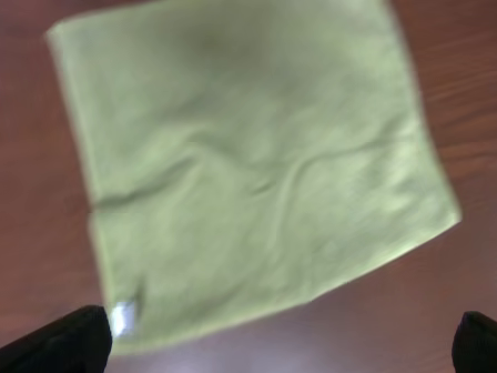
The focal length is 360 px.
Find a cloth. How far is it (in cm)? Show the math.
Position in the image: (267, 184)
Edges: (87, 188), (421, 119)
Apparent size = sqrt((421 - 87)^2 + (188 - 119)^2) = 341 px
True size ≈ 29.7 cm
Distance = focal length * true size / apparent size = 360 * 29.7 / 341 = 31.4 cm
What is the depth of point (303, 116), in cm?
31.8
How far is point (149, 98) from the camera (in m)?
0.299
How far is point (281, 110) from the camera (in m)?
0.315
